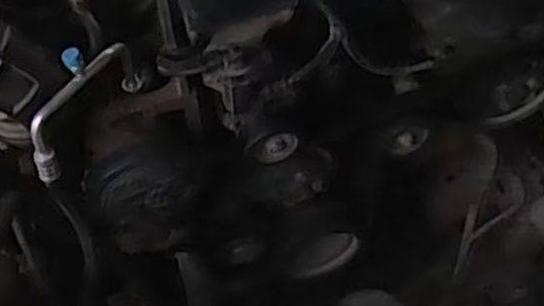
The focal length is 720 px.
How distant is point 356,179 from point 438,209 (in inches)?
16.95

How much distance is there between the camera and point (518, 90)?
0.924m

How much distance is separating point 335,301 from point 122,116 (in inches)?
22.36

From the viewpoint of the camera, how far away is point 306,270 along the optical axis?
1089 millimetres

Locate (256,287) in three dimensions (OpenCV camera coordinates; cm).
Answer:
(-2.6, 21.2, 115.8)

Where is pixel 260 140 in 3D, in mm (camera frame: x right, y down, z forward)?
(-14, -14, 814)

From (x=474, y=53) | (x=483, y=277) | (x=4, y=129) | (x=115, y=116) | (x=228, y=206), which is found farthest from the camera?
(x=483, y=277)

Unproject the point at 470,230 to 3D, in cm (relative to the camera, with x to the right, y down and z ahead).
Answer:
(33.2, 12.9, 126.5)

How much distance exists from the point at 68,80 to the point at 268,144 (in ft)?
0.773

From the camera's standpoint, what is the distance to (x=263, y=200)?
95.8 centimetres

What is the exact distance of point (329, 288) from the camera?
1202mm

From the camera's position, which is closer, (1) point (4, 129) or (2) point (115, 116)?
(1) point (4, 129)

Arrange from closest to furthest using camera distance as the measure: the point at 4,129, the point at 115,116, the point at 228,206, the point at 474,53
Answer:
the point at 4,129 < the point at 115,116 < the point at 474,53 < the point at 228,206

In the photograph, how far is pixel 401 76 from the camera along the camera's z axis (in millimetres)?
877

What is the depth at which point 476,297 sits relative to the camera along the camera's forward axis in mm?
1252

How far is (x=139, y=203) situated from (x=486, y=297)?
687 mm

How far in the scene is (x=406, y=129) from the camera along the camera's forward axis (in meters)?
0.914

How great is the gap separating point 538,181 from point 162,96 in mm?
720

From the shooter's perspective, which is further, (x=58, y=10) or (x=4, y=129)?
(x=58, y=10)

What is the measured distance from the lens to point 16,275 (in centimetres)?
92.3

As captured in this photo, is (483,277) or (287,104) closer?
(287,104)

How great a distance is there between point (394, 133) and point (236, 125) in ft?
0.692

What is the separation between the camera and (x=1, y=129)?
2.326ft
